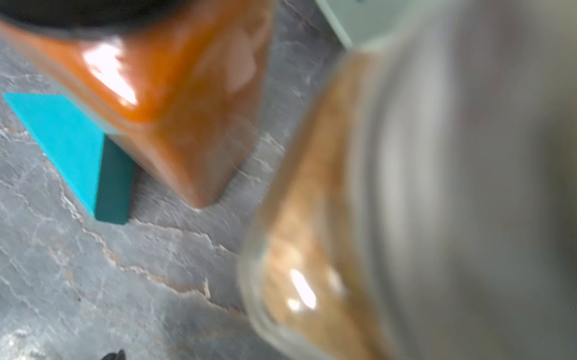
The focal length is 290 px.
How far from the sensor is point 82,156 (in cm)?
8.9

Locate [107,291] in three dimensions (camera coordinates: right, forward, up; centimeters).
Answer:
(-7.6, 10.6, -4.4)

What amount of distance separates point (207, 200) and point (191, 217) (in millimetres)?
13

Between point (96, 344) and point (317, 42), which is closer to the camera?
point (96, 344)

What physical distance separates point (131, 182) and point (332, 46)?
111 mm

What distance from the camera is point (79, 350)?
9.8 cm

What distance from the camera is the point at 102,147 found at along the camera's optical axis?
9.1 cm

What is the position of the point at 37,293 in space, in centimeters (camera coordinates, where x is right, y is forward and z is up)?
(-10.5, 10.0, -4.4)

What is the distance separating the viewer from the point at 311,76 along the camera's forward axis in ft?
0.469

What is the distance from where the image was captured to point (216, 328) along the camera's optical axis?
0.110 m

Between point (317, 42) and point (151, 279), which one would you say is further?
point (317, 42)

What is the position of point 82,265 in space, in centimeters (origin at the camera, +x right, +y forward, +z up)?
(-8.8, 10.6, -3.4)

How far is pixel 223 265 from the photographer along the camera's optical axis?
4.60 inches

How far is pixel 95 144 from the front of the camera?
0.090 meters

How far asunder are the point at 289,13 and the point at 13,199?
152 millimetres

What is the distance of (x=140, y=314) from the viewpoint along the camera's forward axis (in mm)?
106

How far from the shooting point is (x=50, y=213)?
0.108 meters

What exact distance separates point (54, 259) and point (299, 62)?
13.8 cm

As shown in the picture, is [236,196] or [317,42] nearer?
[236,196]

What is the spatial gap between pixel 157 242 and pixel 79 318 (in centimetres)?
4.3

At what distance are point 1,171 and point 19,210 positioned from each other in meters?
0.020
